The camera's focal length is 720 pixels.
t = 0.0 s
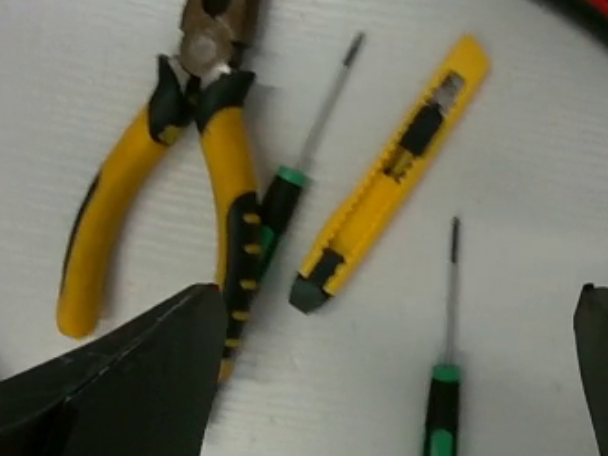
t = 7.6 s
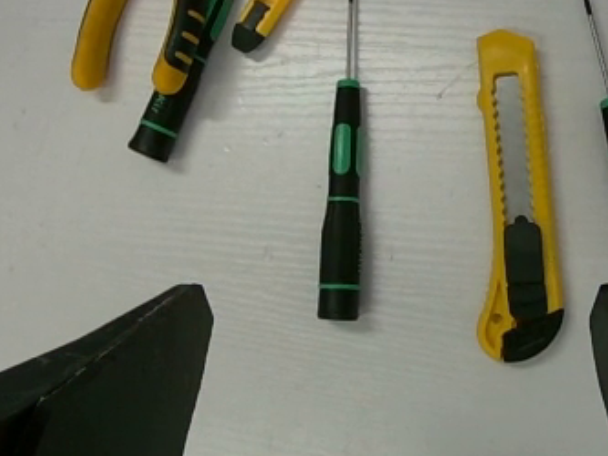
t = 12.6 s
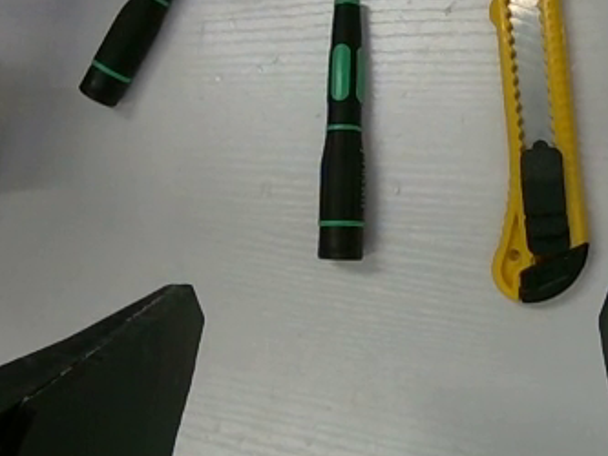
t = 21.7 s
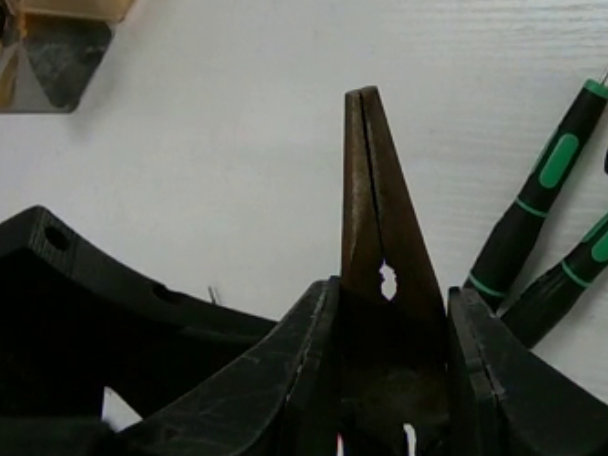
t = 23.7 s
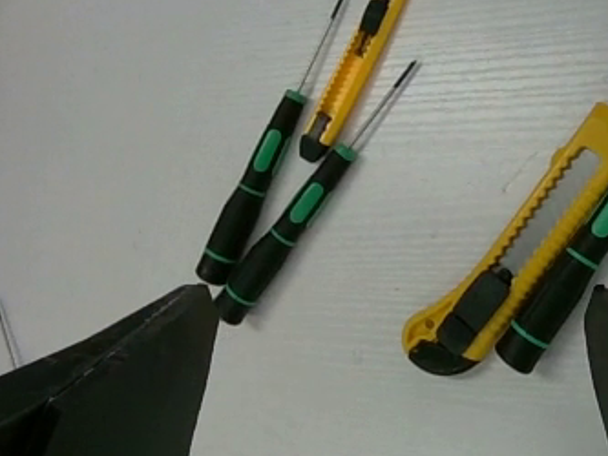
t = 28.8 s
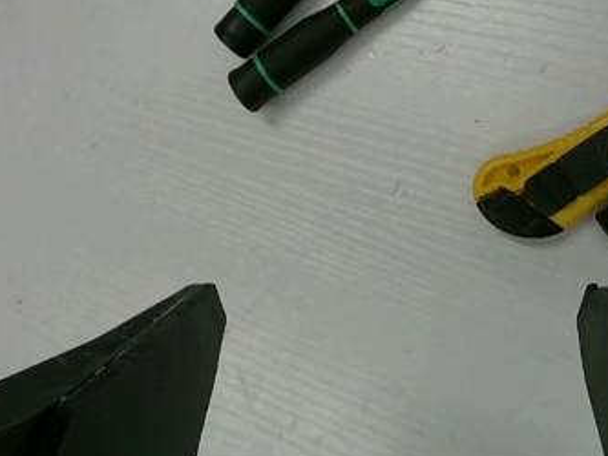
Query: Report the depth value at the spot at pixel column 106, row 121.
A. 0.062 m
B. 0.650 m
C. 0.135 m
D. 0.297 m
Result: D. 0.297 m
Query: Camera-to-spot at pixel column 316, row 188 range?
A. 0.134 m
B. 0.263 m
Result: B. 0.263 m
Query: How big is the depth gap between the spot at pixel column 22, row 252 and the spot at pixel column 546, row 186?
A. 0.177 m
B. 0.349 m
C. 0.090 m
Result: C. 0.090 m
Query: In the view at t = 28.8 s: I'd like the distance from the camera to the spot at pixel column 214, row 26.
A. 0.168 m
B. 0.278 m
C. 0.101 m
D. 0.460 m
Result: B. 0.278 m
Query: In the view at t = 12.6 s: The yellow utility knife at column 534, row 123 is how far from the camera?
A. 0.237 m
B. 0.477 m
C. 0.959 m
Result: A. 0.237 m
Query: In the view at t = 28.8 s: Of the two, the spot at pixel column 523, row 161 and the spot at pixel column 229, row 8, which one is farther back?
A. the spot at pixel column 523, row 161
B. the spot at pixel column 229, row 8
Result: B. the spot at pixel column 229, row 8
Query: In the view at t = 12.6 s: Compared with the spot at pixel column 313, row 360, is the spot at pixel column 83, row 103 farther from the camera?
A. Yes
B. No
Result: A. Yes
